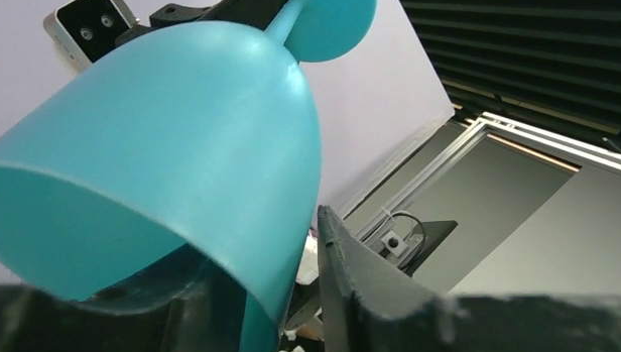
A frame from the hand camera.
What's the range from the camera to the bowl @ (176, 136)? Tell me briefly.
9.5 centimeters or so.

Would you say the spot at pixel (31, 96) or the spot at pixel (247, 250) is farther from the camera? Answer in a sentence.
The spot at pixel (31, 96) is farther.

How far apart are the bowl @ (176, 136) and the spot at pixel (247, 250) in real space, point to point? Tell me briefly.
approx 2.9 centimeters

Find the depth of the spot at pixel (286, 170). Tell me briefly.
About 11.7 centimeters.

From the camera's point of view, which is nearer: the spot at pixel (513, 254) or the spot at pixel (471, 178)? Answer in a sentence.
The spot at pixel (513, 254) is the nearer one.

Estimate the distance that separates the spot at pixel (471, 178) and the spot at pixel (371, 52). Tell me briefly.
About 275.3 centimeters, straight-line.

